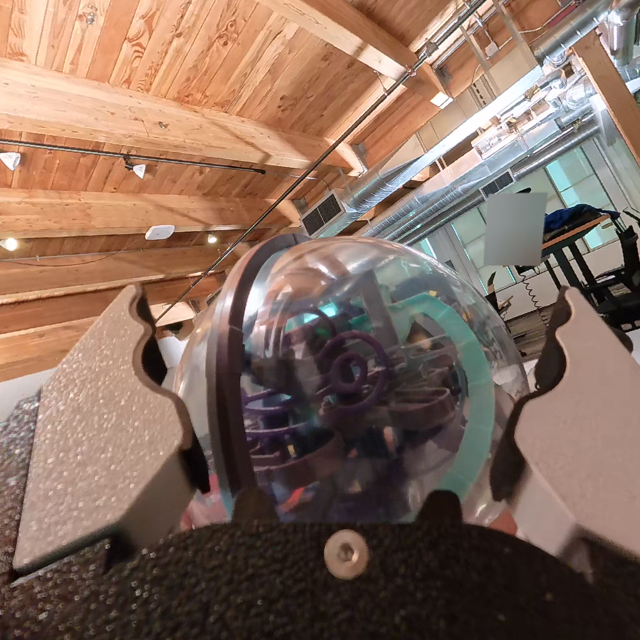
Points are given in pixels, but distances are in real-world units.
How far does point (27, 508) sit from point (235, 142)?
3480 mm

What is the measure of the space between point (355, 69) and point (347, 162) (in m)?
1.098

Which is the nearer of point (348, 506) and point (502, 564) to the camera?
point (502, 564)

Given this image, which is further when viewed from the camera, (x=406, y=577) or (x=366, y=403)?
(x=366, y=403)

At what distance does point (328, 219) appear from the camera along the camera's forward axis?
4.334 metres

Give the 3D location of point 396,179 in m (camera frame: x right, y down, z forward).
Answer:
(0.862, -1.568, 3.870)

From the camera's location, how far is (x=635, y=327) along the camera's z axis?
2747mm

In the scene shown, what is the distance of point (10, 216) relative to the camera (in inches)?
118.35

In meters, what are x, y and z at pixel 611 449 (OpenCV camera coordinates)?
(0.055, 0.024, 0.065)

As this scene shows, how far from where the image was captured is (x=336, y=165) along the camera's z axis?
4.054 meters

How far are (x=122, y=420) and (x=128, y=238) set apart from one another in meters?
5.052

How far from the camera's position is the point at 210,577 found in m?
0.051

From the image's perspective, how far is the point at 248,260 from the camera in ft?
0.448

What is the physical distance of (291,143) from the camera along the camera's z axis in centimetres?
365.0

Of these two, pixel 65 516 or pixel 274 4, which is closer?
pixel 65 516

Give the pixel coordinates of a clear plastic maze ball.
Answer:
(353, 379)

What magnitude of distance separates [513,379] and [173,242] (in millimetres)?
5458

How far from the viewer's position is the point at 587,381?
0.079 metres
